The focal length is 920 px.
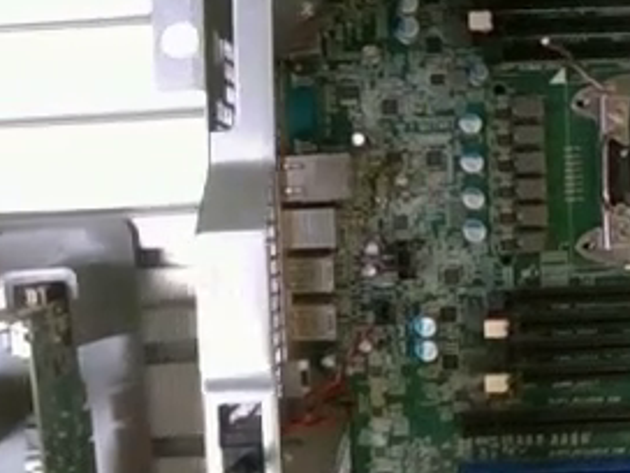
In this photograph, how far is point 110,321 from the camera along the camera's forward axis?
1.268 ft

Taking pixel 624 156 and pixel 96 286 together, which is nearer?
pixel 624 156

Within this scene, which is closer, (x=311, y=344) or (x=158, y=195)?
(x=311, y=344)

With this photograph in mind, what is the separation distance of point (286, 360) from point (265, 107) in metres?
0.126

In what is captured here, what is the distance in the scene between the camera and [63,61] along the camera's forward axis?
0.394 meters

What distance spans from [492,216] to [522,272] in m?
0.025

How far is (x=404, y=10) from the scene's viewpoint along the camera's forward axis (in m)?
0.349

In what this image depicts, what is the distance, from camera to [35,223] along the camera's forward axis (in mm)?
394

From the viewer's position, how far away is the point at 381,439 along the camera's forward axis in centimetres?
35.7

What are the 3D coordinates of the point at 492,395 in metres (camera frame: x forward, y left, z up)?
(0.351, -0.070, -0.062)

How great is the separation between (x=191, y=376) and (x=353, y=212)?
99 mm

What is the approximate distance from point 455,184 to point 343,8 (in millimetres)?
81

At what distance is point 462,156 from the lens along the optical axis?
352 mm

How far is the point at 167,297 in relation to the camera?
1.273 ft

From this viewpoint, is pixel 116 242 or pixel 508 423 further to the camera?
pixel 116 242

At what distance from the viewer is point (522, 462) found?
35.0 centimetres

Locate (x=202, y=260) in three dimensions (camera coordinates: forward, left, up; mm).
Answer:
(211, 25, -6)

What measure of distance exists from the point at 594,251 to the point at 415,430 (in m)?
0.099

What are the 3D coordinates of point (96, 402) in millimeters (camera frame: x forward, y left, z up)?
(387, 90, -69)

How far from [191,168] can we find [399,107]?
92 millimetres

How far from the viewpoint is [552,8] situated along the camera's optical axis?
0.348 metres
